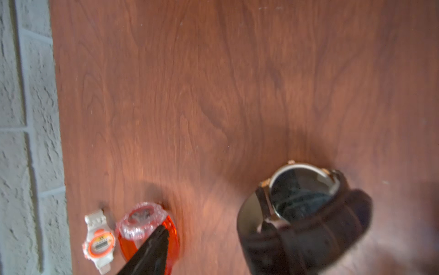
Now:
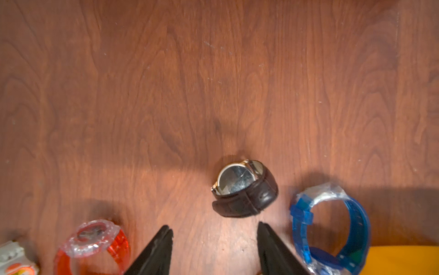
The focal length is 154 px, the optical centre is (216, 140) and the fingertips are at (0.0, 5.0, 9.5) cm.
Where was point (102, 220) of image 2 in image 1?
[152, 203]
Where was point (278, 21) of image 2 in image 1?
out of view
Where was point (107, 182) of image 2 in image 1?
[155, 164]
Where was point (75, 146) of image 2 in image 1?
[128, 129]
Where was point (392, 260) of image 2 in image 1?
out of view
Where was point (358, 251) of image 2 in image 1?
out of view
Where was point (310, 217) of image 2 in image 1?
out of view
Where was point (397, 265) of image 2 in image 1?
out of view
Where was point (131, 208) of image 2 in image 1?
[177, 194]
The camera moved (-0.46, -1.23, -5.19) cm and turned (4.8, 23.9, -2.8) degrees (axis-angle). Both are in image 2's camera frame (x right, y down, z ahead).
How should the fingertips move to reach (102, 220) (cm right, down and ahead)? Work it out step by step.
Same point in image 1: (152, 203)
Lens distortion: small
With the camera's turn undone = (152, 203) rotated by (-4.8, -23.9, 2.8) degrees = (42, 238)
Disparity in x = 42 − 102 = -60 px
Pixels from centre = 42 − 216 = -174 px
Depth = (focal length × move right − pixels from centre × move ahead) ÷ disparity = (154 × (-0.46) − (-174) × (-5.19)) ÷ (-60) = (-70.84 − 903.06) ÷ (-60) = -973.9 ÷ (-60) = 16.2 cm
Right of the camera ≈ -12.1 cm
Down from the camera ≈ 7.9 cm
From the fingertips = (right, down, depth) − fingertips = (-12.1, 7.9, 16.2) − (0.0, 5.0, 9.5) = (-12.1, 2.9, 6.7) cm
Is that point where the fingertips would close? no
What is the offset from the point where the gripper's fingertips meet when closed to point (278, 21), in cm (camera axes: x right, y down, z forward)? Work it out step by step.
Same point in image 1: out of view, so can't triangulate
Depth ≈ 16.9 cm
Right of the camera ≈ 6.8 cm
Down from the camera ≈ -12.2 cm
From the fingertips = (right, down, depth) − fingertips = (6.8, -12.2, 16.9) − (0.0, 5.0, 9.5) = (6.8, -17.2, 7.4) cm
Is that point where the fingertips would close? no
